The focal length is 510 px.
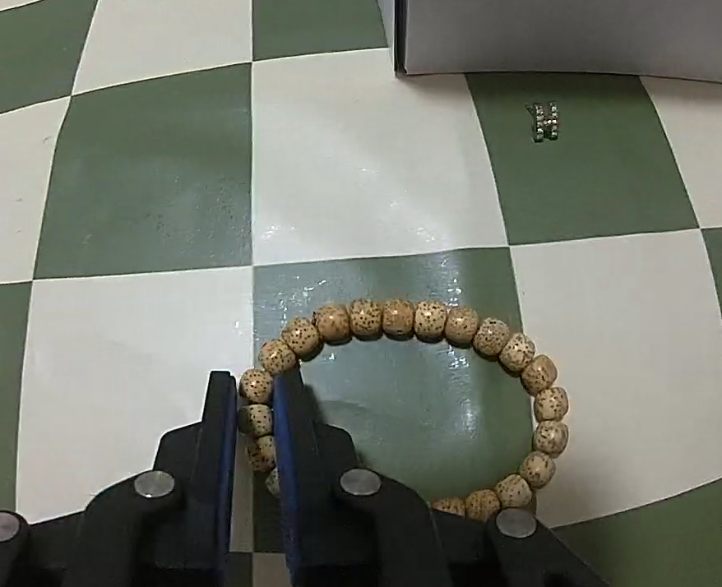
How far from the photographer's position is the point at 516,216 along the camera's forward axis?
144mm

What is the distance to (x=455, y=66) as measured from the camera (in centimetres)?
15.6

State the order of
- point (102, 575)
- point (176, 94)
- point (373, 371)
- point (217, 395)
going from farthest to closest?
point (176, 94) → point (373, 371) → point (217, 395) → point (102, 575)

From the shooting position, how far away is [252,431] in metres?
0.122

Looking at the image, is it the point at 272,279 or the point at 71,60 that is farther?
the point at 71,60

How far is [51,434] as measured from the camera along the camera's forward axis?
123mm

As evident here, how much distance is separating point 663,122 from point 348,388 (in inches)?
5.76

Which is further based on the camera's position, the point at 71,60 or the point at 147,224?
the point at 71,60

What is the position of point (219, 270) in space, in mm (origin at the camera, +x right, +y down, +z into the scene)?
(-40, -6, 139)

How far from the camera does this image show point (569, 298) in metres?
0.136

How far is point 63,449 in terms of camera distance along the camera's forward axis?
121 mm

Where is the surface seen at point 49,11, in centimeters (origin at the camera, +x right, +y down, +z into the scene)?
(-14.3, -13.5, 17.9)

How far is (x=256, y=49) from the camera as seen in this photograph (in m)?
0.165

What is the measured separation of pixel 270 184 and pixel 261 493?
88 mm

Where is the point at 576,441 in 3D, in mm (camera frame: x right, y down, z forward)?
(60, 40, 124)

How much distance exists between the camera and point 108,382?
5.04 inches

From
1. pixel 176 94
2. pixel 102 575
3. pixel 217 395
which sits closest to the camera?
pixel 102 575

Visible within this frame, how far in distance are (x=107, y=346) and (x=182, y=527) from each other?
8.3cm

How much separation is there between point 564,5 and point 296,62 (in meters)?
0.094

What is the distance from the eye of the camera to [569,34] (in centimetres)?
14.2

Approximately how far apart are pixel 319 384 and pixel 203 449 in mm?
50

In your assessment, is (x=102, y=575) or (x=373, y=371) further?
(x=373, y=371)

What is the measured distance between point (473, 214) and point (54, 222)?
13.4cm
